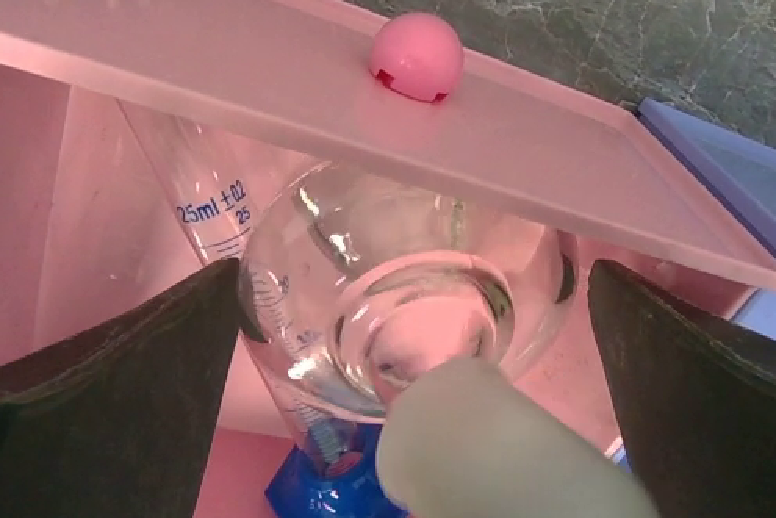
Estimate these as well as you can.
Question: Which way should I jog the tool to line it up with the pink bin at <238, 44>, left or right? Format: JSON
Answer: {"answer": "left"}

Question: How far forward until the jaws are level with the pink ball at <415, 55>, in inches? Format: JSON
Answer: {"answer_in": 0.7}

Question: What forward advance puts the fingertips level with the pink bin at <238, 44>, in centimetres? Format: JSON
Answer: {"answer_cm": 0.7}

